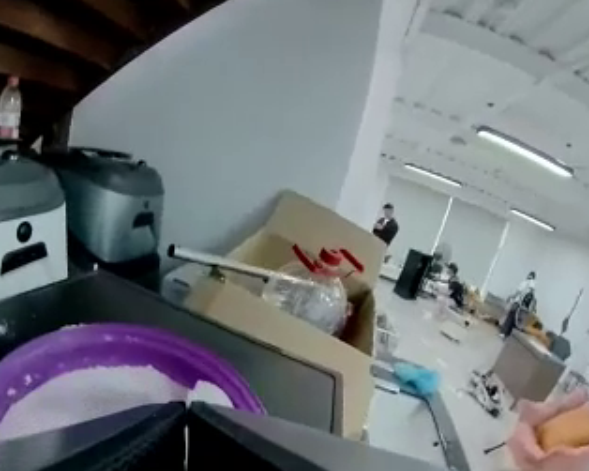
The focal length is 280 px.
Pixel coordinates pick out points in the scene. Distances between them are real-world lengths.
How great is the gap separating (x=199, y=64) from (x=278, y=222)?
0.898 meters

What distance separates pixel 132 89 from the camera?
4.310 ft

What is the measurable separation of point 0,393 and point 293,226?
1.244 m

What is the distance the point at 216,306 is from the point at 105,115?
1413 millimetres

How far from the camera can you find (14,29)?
0.659 meters

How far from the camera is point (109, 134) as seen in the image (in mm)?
1362

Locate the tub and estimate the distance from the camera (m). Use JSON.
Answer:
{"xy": [32, 359], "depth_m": 0.113}

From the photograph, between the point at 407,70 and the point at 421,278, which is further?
the point at 421,278

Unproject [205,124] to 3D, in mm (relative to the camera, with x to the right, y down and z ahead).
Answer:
(-422, -575, 1361)

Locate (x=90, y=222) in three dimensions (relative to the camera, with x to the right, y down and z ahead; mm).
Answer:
(-759, -69, 888)

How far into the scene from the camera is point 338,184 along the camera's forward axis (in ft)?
4.673

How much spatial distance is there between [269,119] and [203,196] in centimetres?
50.8

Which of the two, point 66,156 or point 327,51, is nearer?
point 66,156

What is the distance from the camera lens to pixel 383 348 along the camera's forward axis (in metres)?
1.654

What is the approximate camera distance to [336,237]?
134.9 cm

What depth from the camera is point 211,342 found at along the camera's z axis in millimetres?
456

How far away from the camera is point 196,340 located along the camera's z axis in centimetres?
44.5

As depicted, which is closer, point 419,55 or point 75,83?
point 75,83
